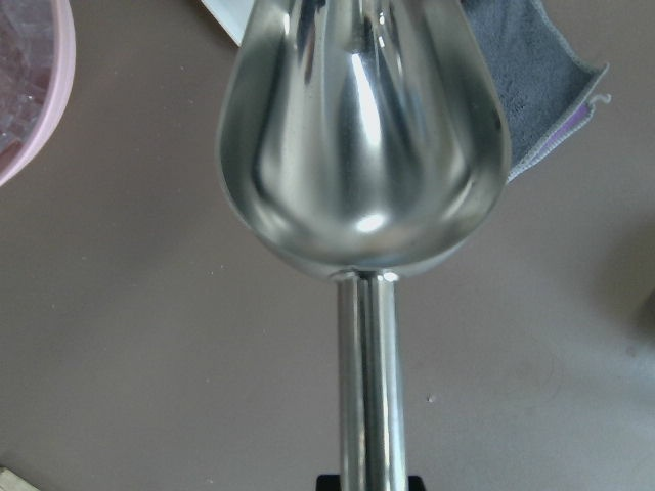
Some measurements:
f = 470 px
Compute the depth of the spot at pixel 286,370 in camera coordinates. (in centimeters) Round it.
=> 38 centimeters
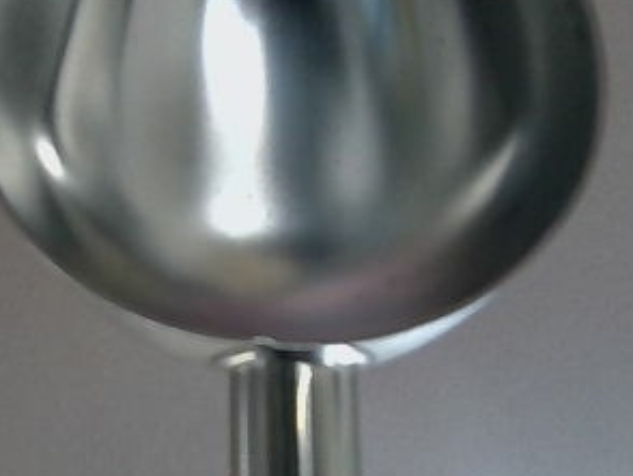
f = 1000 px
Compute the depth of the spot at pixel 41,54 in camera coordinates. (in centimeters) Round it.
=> 12 centimeters
